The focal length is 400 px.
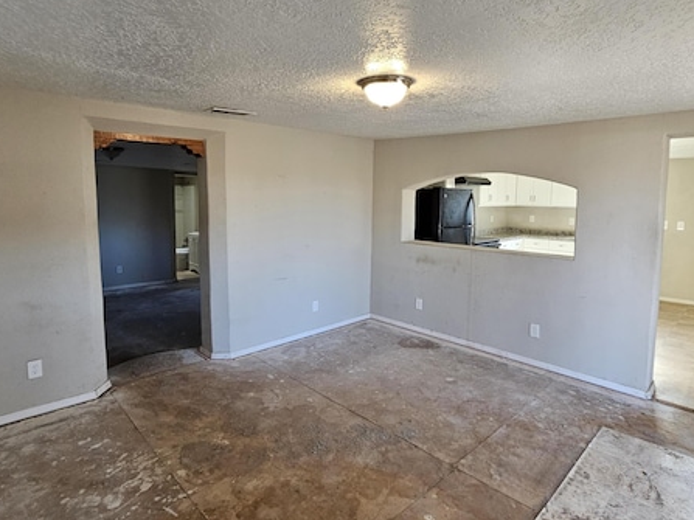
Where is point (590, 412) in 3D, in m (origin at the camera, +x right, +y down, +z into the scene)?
(1.78, 1.10, 3.01)

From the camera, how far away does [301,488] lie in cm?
223

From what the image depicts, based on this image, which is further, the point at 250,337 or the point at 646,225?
the point at 250,337

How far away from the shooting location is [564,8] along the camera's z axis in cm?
136

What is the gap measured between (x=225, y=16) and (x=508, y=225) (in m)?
6.53

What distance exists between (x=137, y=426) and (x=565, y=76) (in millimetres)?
3402

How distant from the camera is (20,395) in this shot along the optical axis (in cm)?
285

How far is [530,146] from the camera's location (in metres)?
3.63

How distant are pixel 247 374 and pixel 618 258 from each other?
10.6 ft

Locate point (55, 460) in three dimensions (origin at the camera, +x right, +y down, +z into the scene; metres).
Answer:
(-1.70, 1.16, 2.45)

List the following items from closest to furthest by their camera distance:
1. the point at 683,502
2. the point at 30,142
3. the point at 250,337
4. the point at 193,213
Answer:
the point at 683,502 < the point at 30,142 < the point at 250,337 < the point at 193,213

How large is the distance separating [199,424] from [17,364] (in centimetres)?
130

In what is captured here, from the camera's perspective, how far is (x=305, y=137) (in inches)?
164

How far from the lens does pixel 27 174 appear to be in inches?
107

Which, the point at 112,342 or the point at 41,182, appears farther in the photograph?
the point at 112,342

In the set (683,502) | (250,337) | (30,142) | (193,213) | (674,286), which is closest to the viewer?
(683,502)

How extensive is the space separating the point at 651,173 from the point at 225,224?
3507mm

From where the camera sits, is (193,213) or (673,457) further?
(193,213)

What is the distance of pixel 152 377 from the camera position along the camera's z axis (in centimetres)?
353

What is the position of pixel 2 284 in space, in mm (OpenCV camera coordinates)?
(-2276, 156, 2713)

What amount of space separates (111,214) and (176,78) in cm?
537

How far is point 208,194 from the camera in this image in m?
3.66

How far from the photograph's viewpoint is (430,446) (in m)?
2.61
